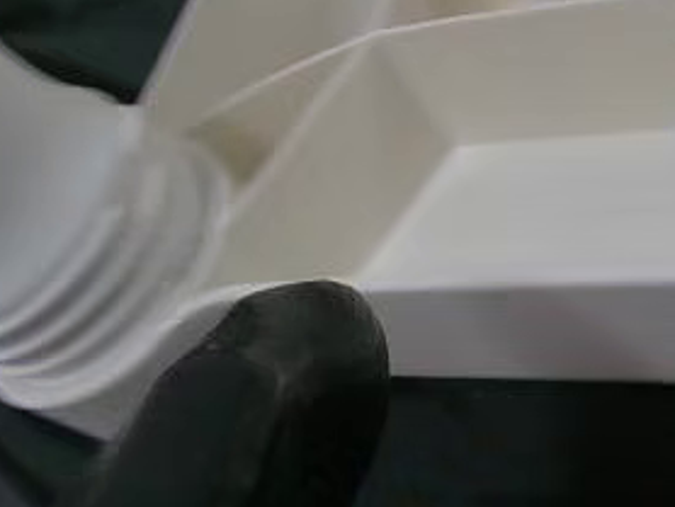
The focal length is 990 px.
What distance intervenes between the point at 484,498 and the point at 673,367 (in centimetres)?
3.4

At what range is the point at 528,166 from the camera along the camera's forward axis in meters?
0.167

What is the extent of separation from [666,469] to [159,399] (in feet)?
0.268

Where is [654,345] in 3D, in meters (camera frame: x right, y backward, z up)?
(0.042, -0.130, -0.012)

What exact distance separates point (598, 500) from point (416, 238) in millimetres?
57

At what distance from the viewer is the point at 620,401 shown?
0.139 meters

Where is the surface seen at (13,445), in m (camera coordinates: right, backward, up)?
(-0.064, -0.216, -0.038)

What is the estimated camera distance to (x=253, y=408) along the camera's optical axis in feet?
0.232

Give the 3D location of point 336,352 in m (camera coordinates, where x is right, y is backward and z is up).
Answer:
(0.000, -0.086, -0.008)

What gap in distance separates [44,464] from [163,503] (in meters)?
0.148

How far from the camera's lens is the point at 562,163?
16.3 centimetres

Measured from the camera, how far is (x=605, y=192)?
153 mm

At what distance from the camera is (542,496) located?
0.140 m

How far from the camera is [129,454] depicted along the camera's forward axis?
0.069m

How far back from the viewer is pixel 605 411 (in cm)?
14.0

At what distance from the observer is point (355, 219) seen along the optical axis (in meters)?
0.174
